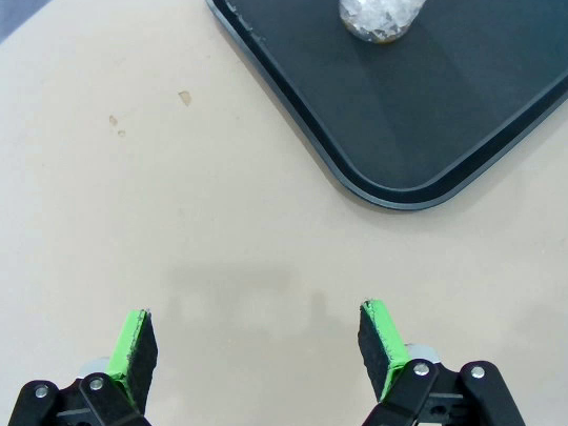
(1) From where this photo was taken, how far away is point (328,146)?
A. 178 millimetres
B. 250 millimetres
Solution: B
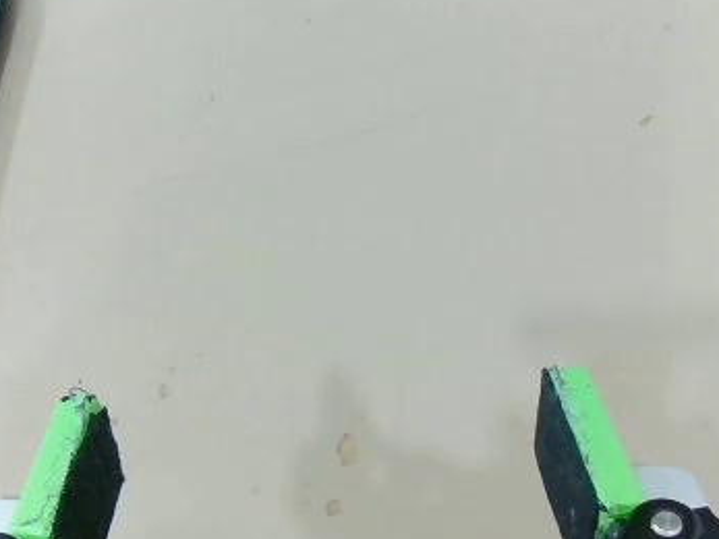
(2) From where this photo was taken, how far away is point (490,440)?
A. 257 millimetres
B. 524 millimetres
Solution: A
